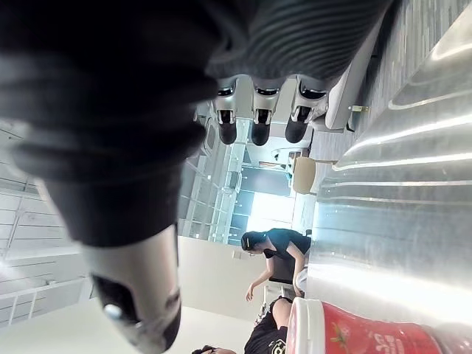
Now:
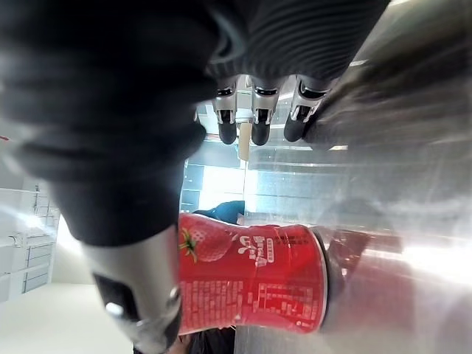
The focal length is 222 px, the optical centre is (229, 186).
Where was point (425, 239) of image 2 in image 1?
out of view
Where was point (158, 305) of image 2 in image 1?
on the gripper
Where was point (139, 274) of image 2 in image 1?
on the gripper
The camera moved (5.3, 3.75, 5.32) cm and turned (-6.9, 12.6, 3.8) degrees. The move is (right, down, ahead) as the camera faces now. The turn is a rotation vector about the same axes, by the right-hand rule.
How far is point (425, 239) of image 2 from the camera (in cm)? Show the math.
Match in image 1: out of view, so can't triangulate
Depth ≈ 6.2 cm
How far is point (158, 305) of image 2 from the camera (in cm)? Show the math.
Match in image 1: it moves with the camera, so can't triangulate
Depth ≈ 7.0 cm
